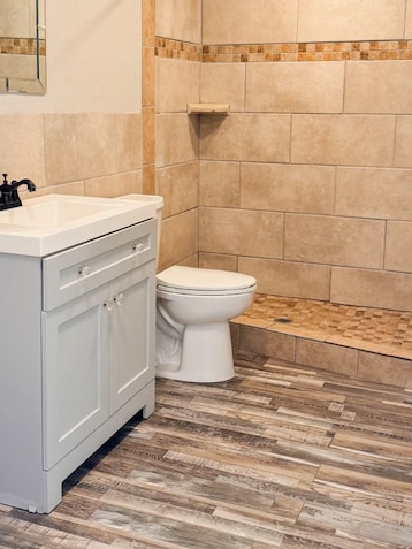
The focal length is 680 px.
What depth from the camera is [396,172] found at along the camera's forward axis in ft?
12.8

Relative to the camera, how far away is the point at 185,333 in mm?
3377

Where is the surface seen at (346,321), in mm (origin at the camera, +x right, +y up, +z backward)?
(785, -257, -3854)

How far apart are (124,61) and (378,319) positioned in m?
1.99

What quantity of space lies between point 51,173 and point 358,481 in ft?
5.64

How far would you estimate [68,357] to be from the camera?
2308mm

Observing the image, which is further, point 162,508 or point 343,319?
point 343,319

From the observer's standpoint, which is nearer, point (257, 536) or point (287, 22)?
point (257, 536)

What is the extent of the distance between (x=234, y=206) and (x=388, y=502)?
7.56ft

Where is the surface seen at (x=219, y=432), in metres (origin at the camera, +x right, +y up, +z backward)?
(0.05, -0.64, -2.89)

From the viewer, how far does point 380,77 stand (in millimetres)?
3831

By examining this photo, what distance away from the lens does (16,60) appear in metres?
2.59

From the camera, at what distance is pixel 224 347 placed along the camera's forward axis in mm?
3392

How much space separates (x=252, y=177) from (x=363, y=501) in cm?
230

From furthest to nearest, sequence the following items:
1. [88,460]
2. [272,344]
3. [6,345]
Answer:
[272,344] → [88,460] → [6,345]

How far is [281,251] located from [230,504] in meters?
2.13

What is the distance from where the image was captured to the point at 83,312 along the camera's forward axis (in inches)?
93.2

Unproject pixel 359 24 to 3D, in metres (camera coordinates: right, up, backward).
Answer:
(0.89, 1.44, -3.82)

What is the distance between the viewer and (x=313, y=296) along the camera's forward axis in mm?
4246

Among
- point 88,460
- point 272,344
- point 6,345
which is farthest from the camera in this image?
point 272,344

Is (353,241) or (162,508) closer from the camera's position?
(162,508)

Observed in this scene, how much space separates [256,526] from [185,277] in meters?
1.35

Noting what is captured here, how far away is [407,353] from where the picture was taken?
339cm
